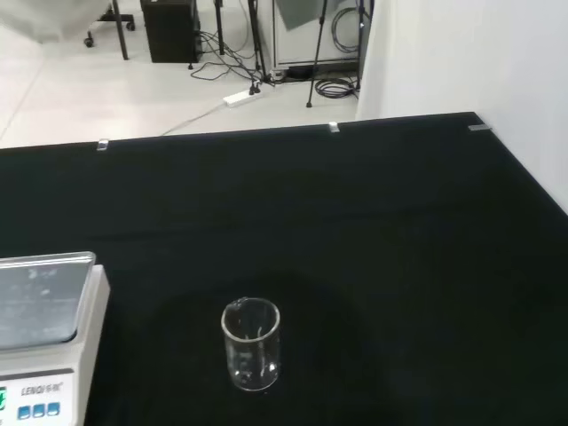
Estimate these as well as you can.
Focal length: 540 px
In this picture, how far from the camera is the surface at (387, 175)?

40.9 in

What is the Euclidean distance between the surface at (242, 58) and the surface at (387, 175)?

98.0 in

Has the surface at (398, 29) got more than 100 in of space between it and the camera?

no

The surface at (550, 348) or the surface at (242, 58), farther from camera?

the surface at (242, 58)

Give me the depth of the surface at (294, 282).

31.8 in

How far off is the surface at (269, 74) from whoever took this picture?

119.4 in

Could you work out the distance between the surface at (550, 348) and the surface at (269, 74)?

100.4 in

I want to know how far the surface at (19, 177) is from the camera.

40.9 in

